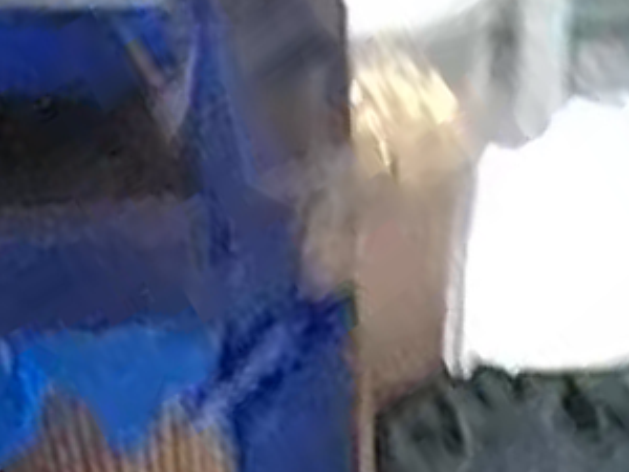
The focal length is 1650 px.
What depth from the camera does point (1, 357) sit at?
0.639m

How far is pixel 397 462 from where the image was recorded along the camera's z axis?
0.793 m

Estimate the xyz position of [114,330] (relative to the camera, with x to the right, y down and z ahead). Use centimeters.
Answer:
(-7.7, 3.7, 64.4)

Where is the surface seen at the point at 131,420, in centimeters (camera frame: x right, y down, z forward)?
(-7.3, 7.4, 67.0)

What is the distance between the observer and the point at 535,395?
0.814m

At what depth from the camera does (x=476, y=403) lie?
81.6 cm

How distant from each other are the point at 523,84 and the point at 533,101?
1.6 centimetres

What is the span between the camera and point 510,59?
806 millimetres

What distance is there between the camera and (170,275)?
634 mm

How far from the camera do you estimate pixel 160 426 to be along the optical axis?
673 mm

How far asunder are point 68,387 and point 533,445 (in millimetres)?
250

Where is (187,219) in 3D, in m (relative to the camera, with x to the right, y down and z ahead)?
(-0.047, -0.006, 0.618)

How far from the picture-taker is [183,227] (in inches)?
24.48

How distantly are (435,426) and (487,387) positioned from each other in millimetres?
36

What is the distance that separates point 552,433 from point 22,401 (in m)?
0.274

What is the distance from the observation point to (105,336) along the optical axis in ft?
2.117
